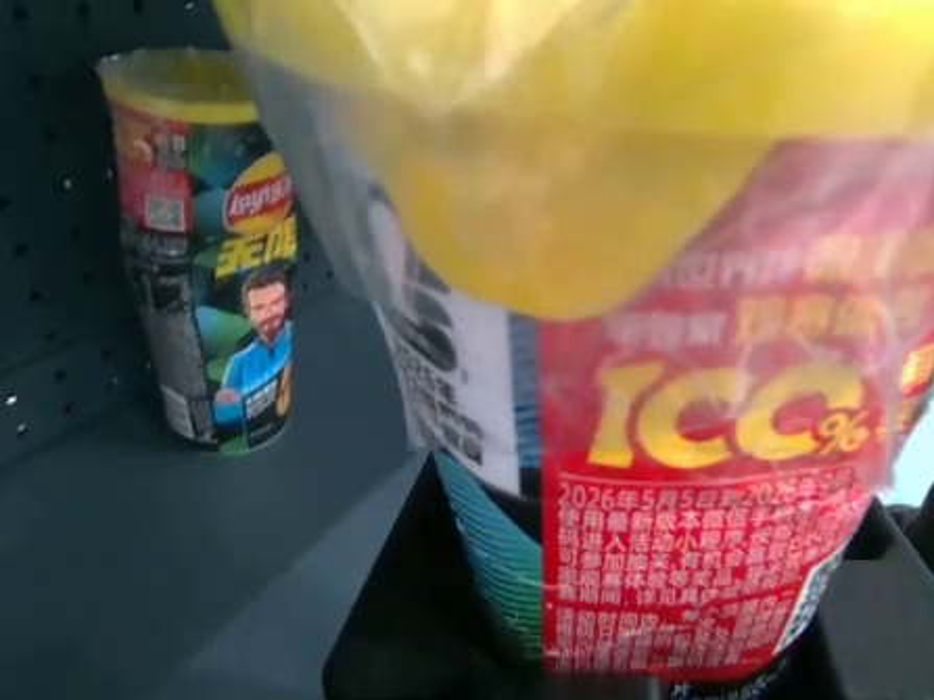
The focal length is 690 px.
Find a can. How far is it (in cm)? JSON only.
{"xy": [203, 178], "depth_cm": 28.5}
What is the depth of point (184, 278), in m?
0.310
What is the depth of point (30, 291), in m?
0.320
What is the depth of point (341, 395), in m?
0.445
